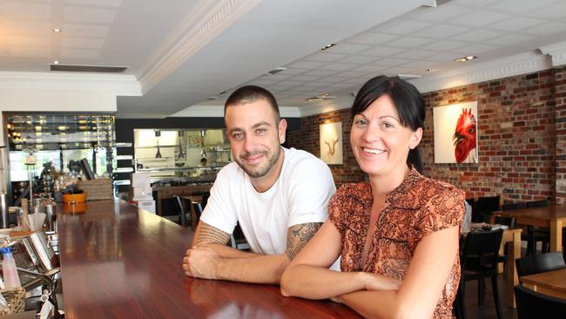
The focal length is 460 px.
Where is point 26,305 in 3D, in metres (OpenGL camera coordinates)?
(-1.39, -0.79, -2.51)

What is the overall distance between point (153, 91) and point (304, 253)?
21.6 feet

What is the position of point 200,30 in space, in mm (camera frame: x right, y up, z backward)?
(-837, 1315, -4699)

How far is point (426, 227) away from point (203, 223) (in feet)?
3.79

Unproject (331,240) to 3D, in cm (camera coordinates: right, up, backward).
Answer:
(16, -28, -156)

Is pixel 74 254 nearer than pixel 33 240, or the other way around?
pixel 74 254

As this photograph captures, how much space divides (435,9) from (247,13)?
1984mm

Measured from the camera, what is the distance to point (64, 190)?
5504mm

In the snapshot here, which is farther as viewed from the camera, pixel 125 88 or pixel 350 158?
pixel 350 158

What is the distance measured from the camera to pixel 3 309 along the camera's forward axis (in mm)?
1793

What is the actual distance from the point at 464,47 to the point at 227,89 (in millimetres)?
3640

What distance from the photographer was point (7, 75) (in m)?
7.27

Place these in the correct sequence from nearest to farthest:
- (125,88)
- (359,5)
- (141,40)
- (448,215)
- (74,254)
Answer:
1. (448,215)
2. (74,254)
3. (359,5)
4. (141,40)
5. (125,88)

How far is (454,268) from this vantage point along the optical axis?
1.36 metres

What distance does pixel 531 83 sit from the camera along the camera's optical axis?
276 inches

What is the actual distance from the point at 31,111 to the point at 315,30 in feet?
18.4

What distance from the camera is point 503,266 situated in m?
5.93

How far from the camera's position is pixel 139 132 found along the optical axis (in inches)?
517

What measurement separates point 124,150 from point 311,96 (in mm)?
5147

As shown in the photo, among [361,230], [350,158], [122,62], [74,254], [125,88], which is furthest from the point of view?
[350,158]

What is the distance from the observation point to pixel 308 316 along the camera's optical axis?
1.18 metres

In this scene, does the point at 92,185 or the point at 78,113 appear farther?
the point at 78,113

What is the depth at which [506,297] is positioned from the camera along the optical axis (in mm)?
4855
